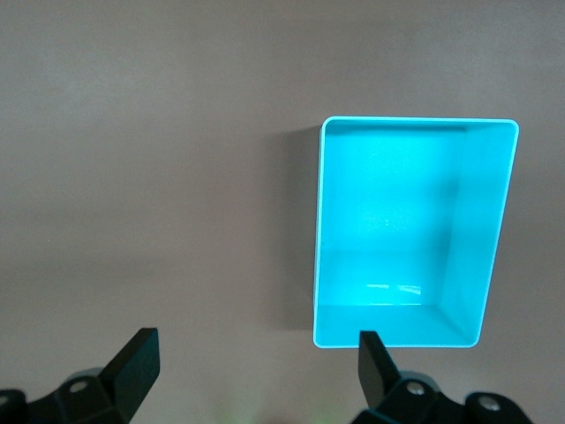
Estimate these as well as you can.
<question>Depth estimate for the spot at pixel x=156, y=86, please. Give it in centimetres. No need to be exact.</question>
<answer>about 48 cm</answer>
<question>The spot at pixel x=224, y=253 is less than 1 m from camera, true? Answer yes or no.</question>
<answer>yes</answer>
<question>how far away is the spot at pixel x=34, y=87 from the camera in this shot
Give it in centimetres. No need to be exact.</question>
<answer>about 48 cm</answer>
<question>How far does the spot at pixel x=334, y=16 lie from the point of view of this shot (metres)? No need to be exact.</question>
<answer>about 0.46 m</answer>
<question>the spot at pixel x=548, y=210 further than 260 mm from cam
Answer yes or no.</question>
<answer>yes</answer>
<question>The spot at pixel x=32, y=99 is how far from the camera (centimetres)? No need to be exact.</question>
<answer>about 49 cm</answer>
